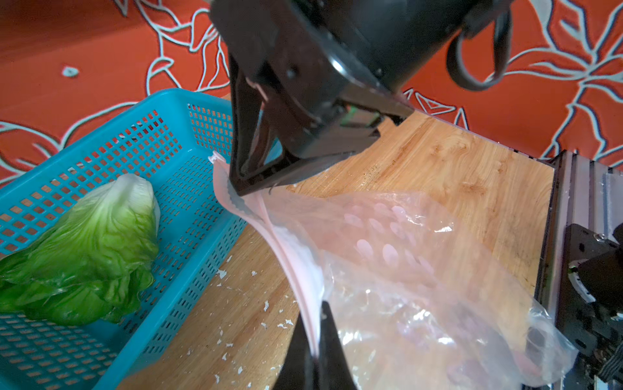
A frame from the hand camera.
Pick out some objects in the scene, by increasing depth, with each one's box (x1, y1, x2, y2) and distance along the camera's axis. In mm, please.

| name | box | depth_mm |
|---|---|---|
| green lettuce | [0, 174, 160, 326] | 216 |
| blue plastic basket | [0, 89, 245, 390] | 395 |

